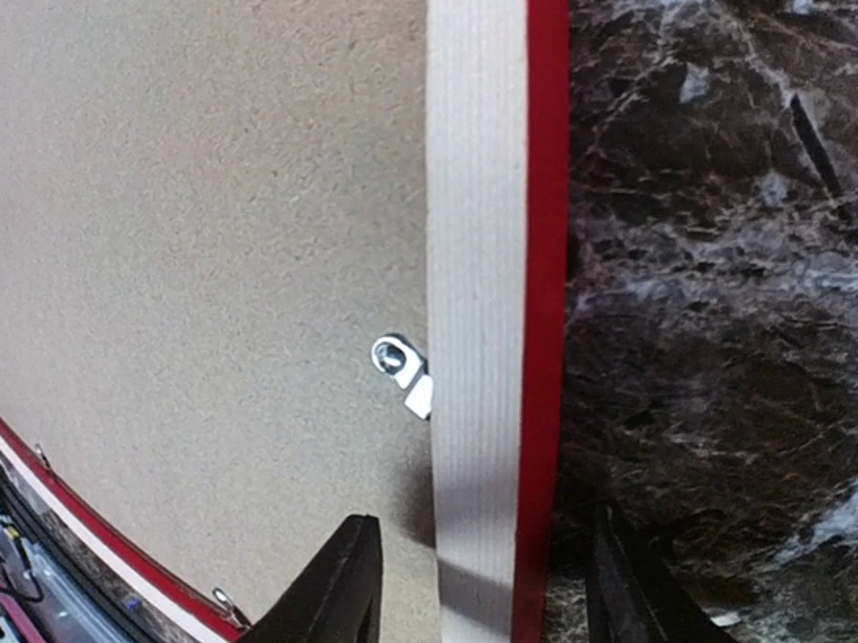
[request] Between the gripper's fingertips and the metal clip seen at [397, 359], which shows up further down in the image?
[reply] In the image, the gripper's fingertips appear further down.
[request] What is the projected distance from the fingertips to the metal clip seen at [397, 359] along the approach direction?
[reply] The approach depth from the fingertips to the metal clip seen at [397, 359] is about 2.2 cm.
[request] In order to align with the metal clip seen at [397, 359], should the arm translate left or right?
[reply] To line up with the metal clip seen at [397, 359], the gripper must shift left.
